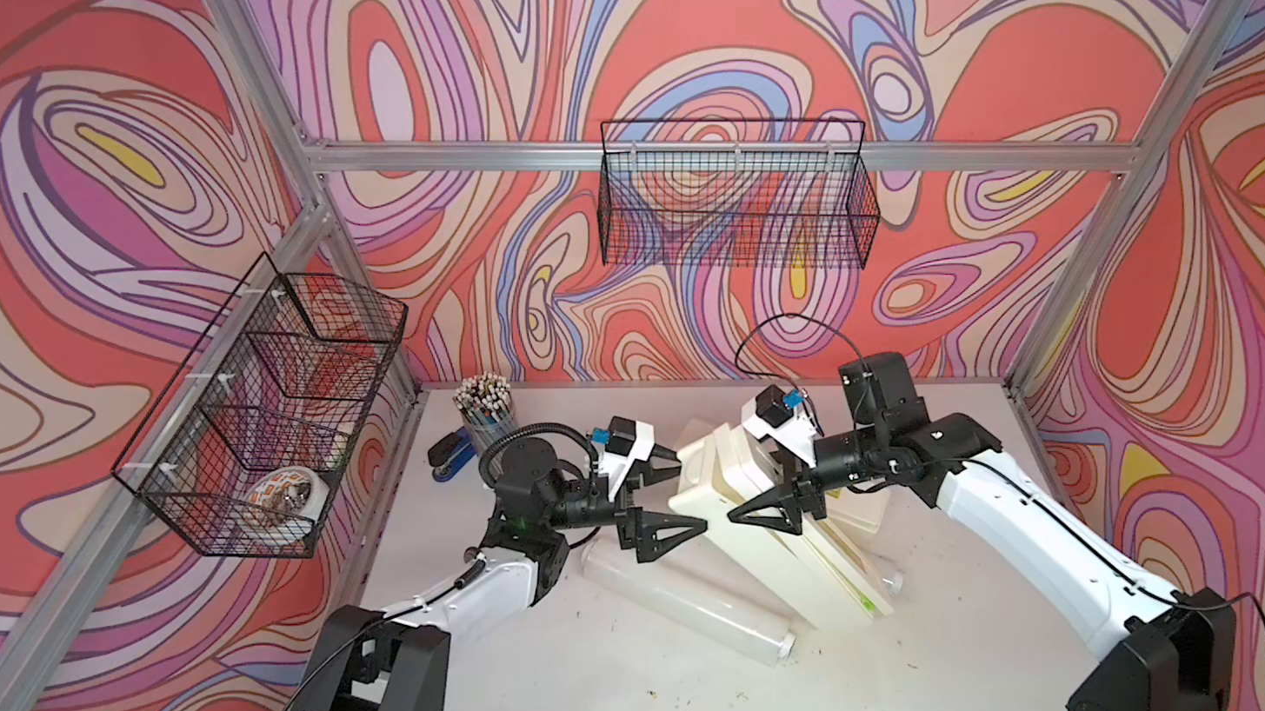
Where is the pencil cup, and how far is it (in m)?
(484, 402), 0.950 m
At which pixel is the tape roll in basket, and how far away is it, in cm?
(296, 491), 74.3 cm
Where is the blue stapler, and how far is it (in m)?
(450, 451), 1.073 m
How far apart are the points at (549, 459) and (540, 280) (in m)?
0.54
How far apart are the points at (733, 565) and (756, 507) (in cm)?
12.3
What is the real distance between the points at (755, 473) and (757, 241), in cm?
54.0
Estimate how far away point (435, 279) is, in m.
1.09
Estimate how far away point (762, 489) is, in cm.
66.7
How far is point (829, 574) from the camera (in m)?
0.77
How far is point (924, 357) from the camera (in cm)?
123.4
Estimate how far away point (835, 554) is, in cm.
74.0
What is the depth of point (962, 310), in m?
1.15
